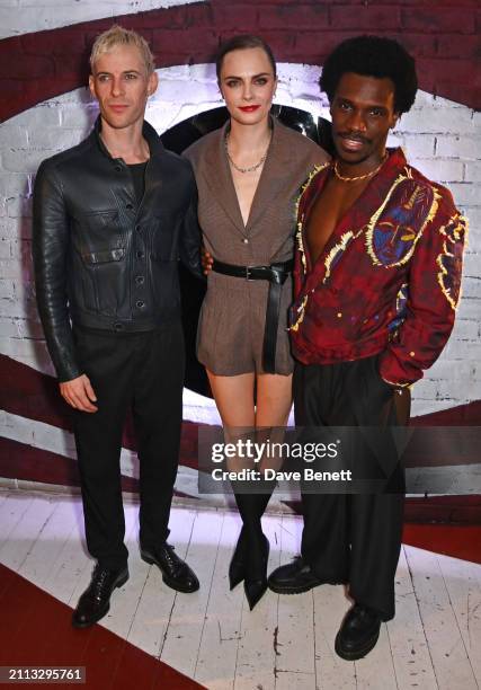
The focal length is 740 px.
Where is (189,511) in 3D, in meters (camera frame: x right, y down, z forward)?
(-0.23, 0.75, 3.36)

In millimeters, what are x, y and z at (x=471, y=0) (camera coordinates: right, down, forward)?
(831, -1239, 2668)

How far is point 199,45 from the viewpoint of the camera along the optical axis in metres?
2.82

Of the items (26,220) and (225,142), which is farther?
(26,220)

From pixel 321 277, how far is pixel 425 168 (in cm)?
88

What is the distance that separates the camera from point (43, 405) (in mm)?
3396

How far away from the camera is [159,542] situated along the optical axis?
2.82 metres

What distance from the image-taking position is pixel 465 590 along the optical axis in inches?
110

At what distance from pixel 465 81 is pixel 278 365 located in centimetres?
127

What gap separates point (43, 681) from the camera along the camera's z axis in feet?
7.59

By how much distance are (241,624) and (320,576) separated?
13.9 inches

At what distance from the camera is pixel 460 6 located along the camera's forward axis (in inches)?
105

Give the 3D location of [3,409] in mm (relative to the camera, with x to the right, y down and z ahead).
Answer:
(-1098, 301, 3441)

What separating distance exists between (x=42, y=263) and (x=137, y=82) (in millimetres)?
635

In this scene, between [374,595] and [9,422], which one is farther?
[9,422]

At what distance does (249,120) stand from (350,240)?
0.53 m

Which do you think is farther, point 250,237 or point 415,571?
point 415,571

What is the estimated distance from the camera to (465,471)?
3.23m

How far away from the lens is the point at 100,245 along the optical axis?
2.36 meters

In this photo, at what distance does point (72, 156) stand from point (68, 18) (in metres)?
0.89

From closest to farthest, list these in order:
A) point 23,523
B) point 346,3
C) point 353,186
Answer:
point 353,186, point 346,3, point 23,523

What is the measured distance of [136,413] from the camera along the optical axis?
264 cm

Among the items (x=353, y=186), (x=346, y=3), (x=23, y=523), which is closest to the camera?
(x=353, y=186)
